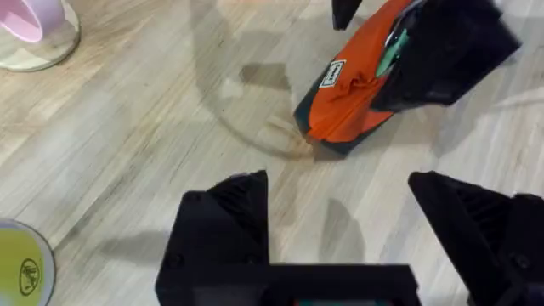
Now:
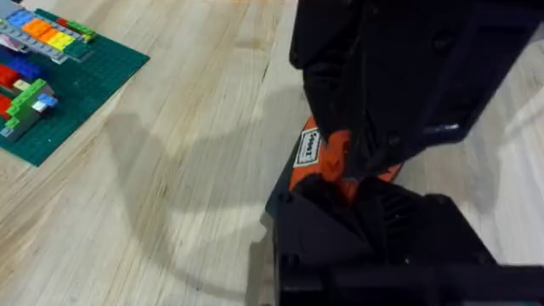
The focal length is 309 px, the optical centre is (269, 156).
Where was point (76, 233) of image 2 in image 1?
[156, 46]
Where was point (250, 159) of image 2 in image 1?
[287, 45]
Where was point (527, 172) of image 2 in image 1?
[487, 134]
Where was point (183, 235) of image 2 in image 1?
[224, 75]
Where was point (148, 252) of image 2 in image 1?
[198, 77]
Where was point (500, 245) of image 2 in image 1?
[436, 168]
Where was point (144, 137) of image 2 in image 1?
[217, 0]
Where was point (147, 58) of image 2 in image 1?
out of view
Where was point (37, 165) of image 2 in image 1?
out of view
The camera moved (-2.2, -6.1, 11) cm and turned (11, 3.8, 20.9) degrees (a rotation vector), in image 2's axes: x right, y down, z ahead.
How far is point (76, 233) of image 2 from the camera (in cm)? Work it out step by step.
In image 1: (156, 46)
Lens distortion: small
Corrected for the turn = (156, 46) rotated by (-11, -3.8, -20.9) degrees = (116, 156)
Shift in y = 156 - 233 = -77 px
Pixels from centre = 156 - 156 = 0 px
Depth = (focal length * move down - pixels from centre * move ahead) / shift = (309 * (-6.1) - 0 * 11) / (-77) = (-1884.9 - 0) / (-77) = -1884.9 / (-77) = 24.5 cm
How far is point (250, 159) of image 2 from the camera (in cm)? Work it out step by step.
In image 1: (287, 45)
Lens distortion: small
Corrected for the turn = (287, 45) rotated by (-11, -3.8, -20.9) degrees = (238, 111)
Shift in y = 111 - 159 = -48 px
Pixels from centre = 111 - 156 = -45 px
Depth = (focal length * move down - pixels from centre * move ahead) / shift = (309 * (-6.1) - (-45) * 11) / (-48) = (-1884.9 - (-495)) / (-48) = -1389.9 / (-48) = 29.0 cm
